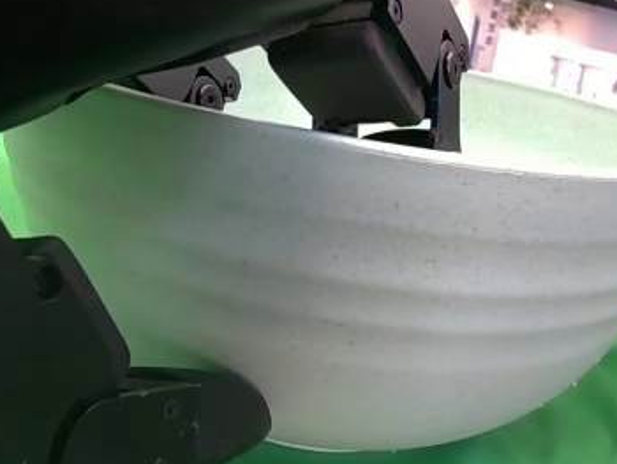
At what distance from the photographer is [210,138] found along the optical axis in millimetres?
90

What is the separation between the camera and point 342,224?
0.092m

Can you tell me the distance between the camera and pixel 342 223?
0.092m

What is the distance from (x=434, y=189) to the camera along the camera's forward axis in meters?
0.089

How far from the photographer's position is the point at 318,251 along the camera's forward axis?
94 mm

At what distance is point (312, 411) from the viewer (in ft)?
0.362

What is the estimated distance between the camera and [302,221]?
9.2 cm

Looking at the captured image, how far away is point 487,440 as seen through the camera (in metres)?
0.210

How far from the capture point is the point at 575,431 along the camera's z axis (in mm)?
222
